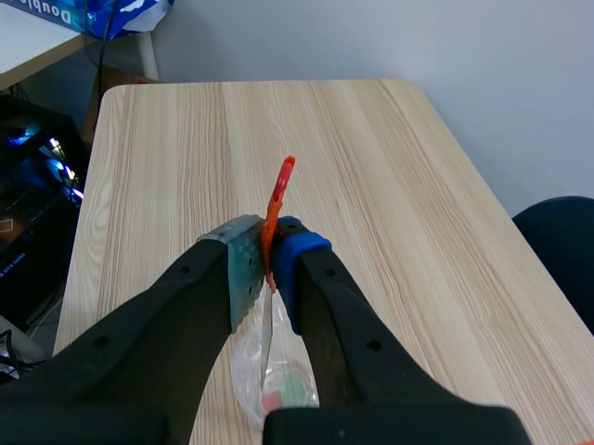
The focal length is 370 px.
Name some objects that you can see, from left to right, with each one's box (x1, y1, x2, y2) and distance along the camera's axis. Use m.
white desk: [0, 4, 84, 90]; 0.680 m
black computer case: [0, 95, 88, 329]; 1.047 m
brown cardboard box: [82, 66, 157, 152]; 0.930 m
black chair: [513, 197, 594, 334]; 0.494 m

